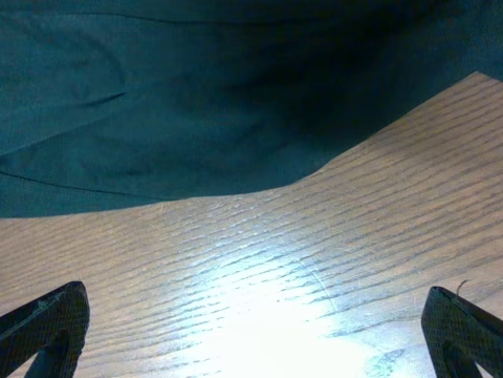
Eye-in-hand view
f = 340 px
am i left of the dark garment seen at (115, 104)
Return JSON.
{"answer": false}

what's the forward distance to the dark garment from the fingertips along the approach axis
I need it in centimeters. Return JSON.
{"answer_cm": 14.3}

